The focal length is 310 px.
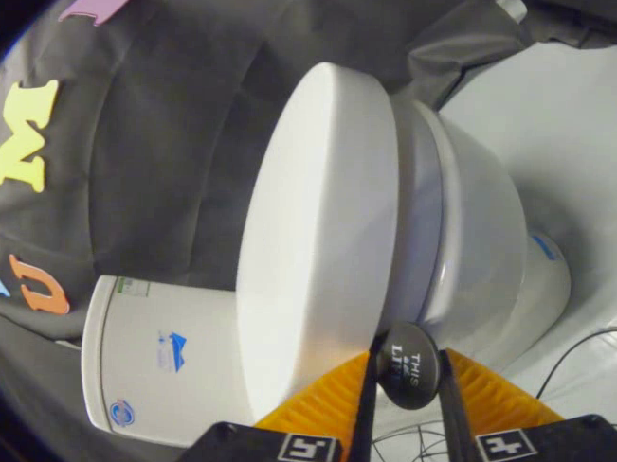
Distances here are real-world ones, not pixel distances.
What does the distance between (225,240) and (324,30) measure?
84.5 cm

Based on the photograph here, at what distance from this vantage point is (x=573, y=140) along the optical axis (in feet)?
1.235

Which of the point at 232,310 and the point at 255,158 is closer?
the point at 232,310

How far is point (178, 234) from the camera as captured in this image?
101.6 cm

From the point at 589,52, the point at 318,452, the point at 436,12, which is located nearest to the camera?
the point at 318,452

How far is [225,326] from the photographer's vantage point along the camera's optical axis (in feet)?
1.735

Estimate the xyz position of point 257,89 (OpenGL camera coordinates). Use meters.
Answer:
(-0.183, 0.464, -0.802)

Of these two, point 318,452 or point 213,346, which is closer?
point 318,452

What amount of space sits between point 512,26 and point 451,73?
268 millimetres

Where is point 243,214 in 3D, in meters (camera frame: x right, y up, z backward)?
(-0.232, 0.065, -1.051)

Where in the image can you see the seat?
(420,211)

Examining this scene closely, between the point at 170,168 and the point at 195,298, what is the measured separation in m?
0.524

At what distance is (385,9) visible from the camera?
0.609 meters

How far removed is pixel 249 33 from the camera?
0.669 meters

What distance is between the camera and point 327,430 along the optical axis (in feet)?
0.259

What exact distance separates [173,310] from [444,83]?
0.962 meters

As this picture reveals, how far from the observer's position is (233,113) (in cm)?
83.1

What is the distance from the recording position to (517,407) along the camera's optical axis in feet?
0.217

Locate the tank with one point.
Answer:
[162, 358]

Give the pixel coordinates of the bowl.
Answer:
(480,239)
